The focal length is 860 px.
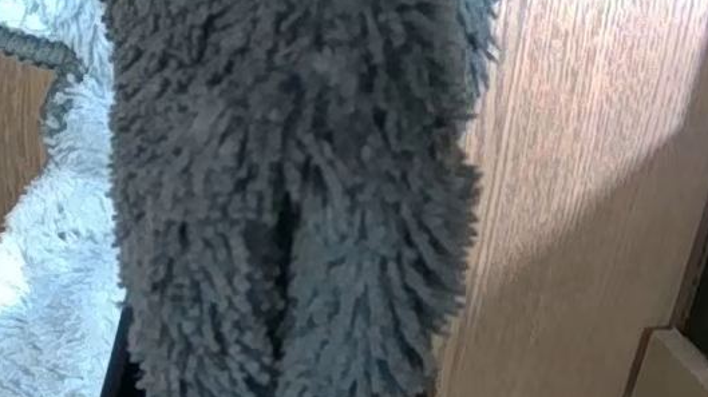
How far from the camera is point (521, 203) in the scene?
16.23 inches

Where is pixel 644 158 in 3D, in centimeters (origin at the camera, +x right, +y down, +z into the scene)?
(12.3, -1.7, 40.7)

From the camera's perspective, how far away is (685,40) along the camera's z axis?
1.268 feet

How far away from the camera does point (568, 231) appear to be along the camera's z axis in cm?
42.0

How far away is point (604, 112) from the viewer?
398 mm

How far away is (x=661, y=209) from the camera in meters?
0.417

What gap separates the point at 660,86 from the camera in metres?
0.394

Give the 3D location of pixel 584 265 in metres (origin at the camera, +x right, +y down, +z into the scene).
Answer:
(0.104, 0.032, 0.428)

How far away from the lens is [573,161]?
405 mm

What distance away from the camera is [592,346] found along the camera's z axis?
17.59 inches

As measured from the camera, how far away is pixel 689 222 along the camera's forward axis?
1.380ft
